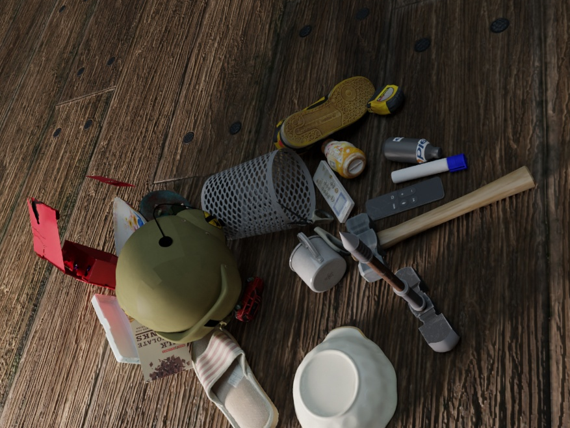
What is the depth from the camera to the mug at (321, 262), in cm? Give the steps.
Edge pixels: (297, 234), (344, 275)
Actual span across the line of sight ≈ 11.2 cm
Span in the image = sqrt((344 - 297)^2 + (275 - 234)^2) = 62 px
Focal length ≈ 600 px
Depth = focal length * actual span / span in the image = 600 * 11.2 / 62 = 108.4 cm
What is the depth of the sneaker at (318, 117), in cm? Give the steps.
Edge pixels: (276, 148), (373, 85)
Actual span across the line of sight ≈ 24.3 cm
Span in the image = sqrt((373 - 276)^2 + (148 - 85)^2) = 116 px
Depth = focal length * actual span / span in the image = 600 * 24.3 / 116 = 125.7 cm
